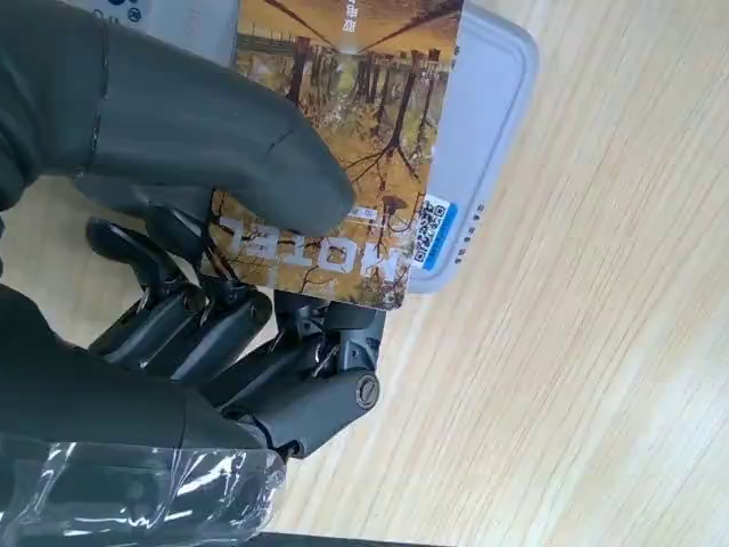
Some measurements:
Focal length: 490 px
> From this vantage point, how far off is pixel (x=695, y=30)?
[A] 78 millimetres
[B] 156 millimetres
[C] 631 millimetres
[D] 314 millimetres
[B]
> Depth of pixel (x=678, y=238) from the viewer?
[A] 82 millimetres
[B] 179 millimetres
[B]
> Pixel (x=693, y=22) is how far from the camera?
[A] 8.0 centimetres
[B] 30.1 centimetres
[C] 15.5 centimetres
[C]
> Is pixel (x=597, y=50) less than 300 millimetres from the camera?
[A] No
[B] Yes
[B]
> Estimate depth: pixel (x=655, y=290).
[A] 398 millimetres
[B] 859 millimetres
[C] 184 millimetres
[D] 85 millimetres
[C]
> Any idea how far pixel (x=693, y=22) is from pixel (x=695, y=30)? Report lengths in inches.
0.1 inches
